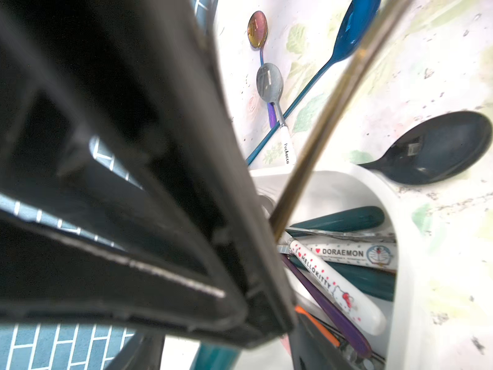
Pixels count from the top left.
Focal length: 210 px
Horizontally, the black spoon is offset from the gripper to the right.
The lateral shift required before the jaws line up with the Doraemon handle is 9 cm right.
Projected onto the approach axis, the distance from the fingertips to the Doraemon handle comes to 5 cm.
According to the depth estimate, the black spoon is 12 cm from the camera.
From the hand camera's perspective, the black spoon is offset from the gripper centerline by 6 cm up.
